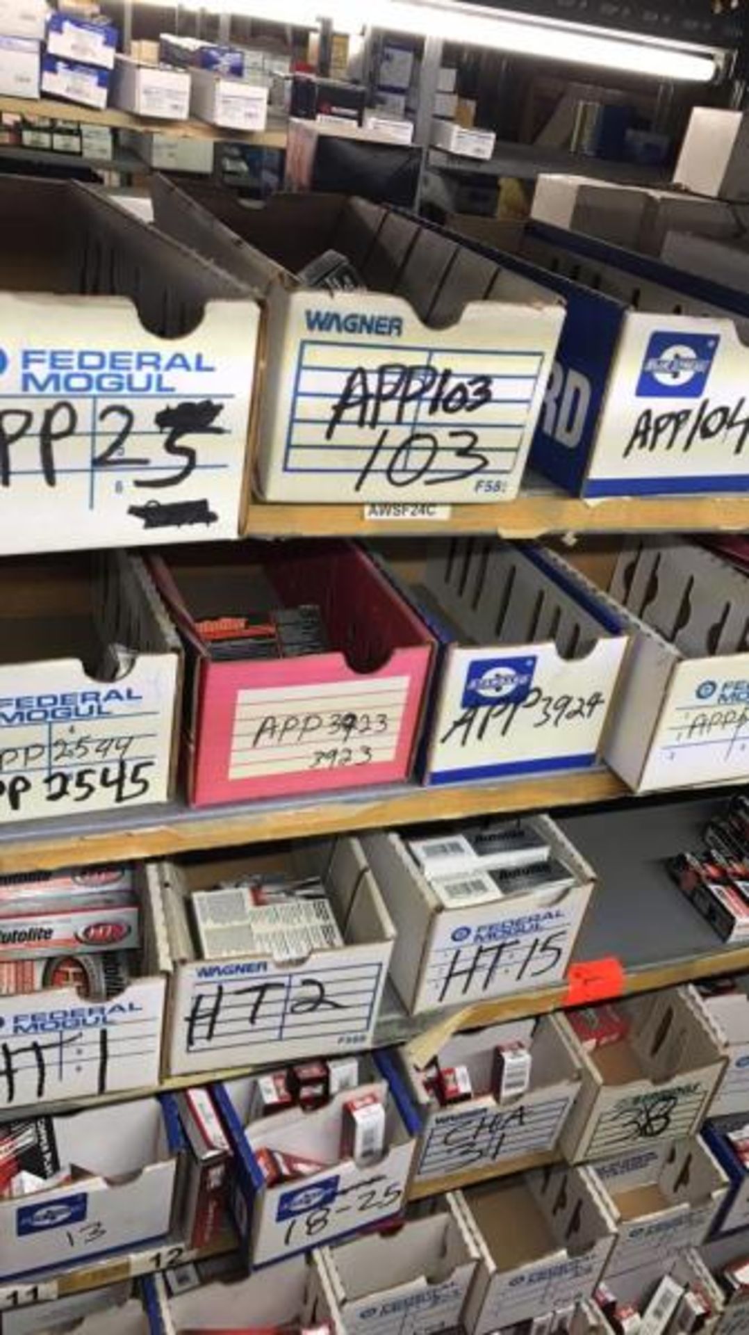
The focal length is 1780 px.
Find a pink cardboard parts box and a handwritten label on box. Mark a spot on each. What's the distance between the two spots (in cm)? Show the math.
Pink cardboard parts box: pixel (305, 692), depth ≈ 98.6 cm
Handwritten label on box: pixel (317, 726), depth ≈ 100.5 cm
Gap in the image plane ≈ 2.1 cm
Depth gap = 100.5 - 98.6 = 1.9 cm
Total distance = √(gap in the image plane² + depth gap²) = √(2.1² + 1.9²) = 2.8 cm
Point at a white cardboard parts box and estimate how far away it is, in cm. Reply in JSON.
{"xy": [379, 351], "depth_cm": 88.3}
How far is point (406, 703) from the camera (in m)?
1.022
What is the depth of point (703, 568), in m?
1.241
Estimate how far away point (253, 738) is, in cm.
99.1
